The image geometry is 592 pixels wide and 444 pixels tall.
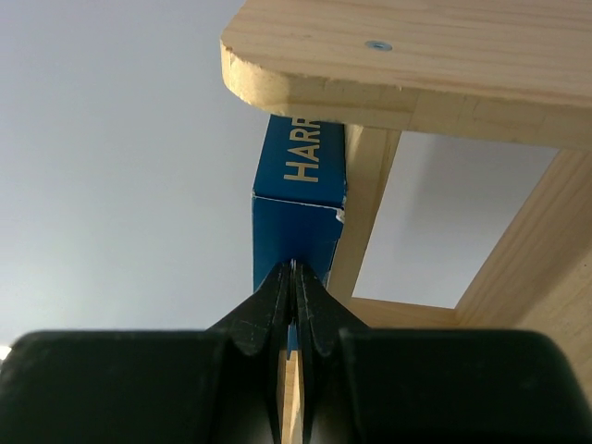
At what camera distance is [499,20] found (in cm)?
17.3

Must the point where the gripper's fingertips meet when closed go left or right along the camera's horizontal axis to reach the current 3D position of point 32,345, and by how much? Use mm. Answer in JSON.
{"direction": "left", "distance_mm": 21}

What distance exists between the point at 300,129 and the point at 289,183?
36mm

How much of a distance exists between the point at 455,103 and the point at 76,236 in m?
0.657

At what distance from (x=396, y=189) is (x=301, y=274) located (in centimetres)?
43.0

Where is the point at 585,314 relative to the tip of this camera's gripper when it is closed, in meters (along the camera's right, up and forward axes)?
(0.229, -0.054, 0.130)

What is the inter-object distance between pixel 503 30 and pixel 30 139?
1.785ft

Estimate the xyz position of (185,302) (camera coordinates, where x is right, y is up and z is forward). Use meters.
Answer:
(-0.219, -0.164, 0.731)

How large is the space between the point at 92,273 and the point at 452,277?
0.663 meters

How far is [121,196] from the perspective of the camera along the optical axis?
54.3 cm

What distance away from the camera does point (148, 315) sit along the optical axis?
0.777 metres

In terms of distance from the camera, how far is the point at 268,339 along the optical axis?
0.076 metres

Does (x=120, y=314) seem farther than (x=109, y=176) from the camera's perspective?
Yes

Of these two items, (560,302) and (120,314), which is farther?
(120,314)

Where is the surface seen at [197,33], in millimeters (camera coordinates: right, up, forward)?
(-102, 196, 379)

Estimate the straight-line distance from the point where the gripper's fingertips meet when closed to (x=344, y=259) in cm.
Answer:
2.9

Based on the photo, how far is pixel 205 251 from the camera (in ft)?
2.043

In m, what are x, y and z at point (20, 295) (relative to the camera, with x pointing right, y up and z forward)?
(-0.570, -0.156, 0.750)

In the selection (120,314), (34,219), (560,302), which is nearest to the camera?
(560,302)

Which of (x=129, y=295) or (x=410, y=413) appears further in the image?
(x=129, y=295)

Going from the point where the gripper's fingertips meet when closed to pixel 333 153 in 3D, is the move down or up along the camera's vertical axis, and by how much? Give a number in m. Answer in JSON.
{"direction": "up", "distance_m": 0.045}

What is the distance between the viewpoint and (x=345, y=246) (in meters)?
0.156

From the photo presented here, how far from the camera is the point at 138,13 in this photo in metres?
0.368

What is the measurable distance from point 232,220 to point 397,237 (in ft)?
0.871

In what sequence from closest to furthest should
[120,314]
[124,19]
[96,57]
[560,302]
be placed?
[560,302] → [124,19] → [96,57] → [120,314]

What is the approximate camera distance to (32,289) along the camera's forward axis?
731 millimetres

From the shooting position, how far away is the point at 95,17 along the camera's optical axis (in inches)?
14.64
